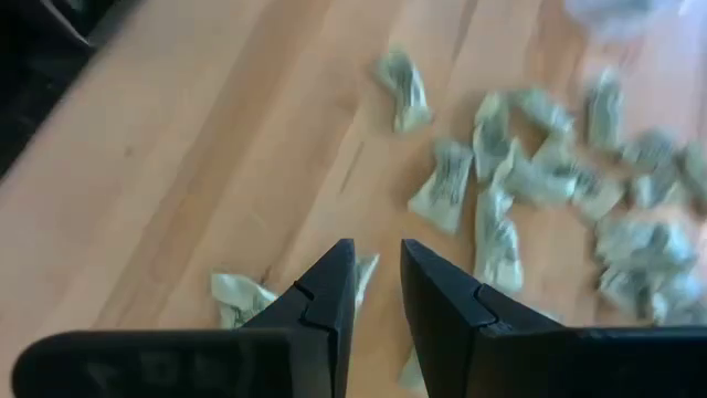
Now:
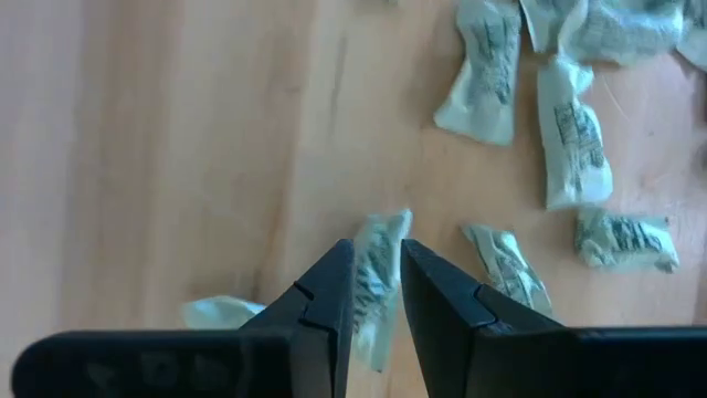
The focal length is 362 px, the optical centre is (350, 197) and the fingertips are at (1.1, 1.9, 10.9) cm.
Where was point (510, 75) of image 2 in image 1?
[460, 190]
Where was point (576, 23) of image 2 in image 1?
[506, 169]
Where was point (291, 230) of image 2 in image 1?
[295, 250]
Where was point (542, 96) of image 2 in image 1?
[479, 208]
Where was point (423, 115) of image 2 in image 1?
[401, 199]
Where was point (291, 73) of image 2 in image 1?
[325, 153]
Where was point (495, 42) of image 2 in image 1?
[452, 168]
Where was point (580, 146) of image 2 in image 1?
[498, 244]
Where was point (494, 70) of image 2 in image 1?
[449, 184]
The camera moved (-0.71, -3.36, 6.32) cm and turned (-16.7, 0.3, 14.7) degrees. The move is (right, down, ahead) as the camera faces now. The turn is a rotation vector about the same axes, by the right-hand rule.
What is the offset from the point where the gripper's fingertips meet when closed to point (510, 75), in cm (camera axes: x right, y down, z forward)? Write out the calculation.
In image 1: (460, 190)
Lens distortion: small
With the camera's turn undone = (460, 190) rotated by (16.7, -0.3, -14.7) degrees = (445, 52)
Parallax in x = 445 - 510 = -65 px
Pixels from centre = 445 - 350 = 95 px
Depth = (focal length * move right - pixels from centre * move ahead) / parallax = (362 * (-0.71) - 95 * 6.32) / (-65) = (-257.02 - 600.4) / (-65) = -857.42 / (-65) = 13.2 cm
Right of the camera = (x - centre x) * depth / focal length = (510 - 350) * 13.2 / 362 = 5.8 cm
Down from the camera = (y - centre y) * depth / focal length = (75 - 197) * 13.2 / 362 = -4.4 cm
Offset = (right, down, depth) - fingertips = (5.8, -4.4, 13.2) - (1.1, 1.9, 10.9) = (4.7, -6.3, 2.3) cm
Would closing now pinch that exact spot? no
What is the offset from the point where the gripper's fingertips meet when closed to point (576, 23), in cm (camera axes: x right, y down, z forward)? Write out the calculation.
In image 1: (506, 169)
Lens distortion: small
With the camera's turn undone = (506, 169) rotated by (16.7, -0.3, -14.7) degrees = (490, 15)
Parallax in x = 490 - 576 = -86 px
Pixels from centre = 490 - 350 = 140 px
Depth = (focal length * move right - pixels from centre * move ahead) / parallax = (362 * (-0.71) - 140 * 6.32) / (-86) = (-257.02 - 884.8) / (-86) = -1141.82 / (-86) = 13.3 cm
Right of the camera = (x - centre x) * depth / focal length = (576 - 350) * 13.3 / 362 = 8.3 cm
Down from the camera = (y - centre y) * depth / focal length = (23 - 197) * 13.3 / 362 = -6.4 cm
Offset = (right, down, depth) - fingertips = (8.3, -6.4, 13.3) - (1.1, 1.9, 10.9) = (7.2, -8.3, 2.4) cm
Would closing now pinch that exact spot? no
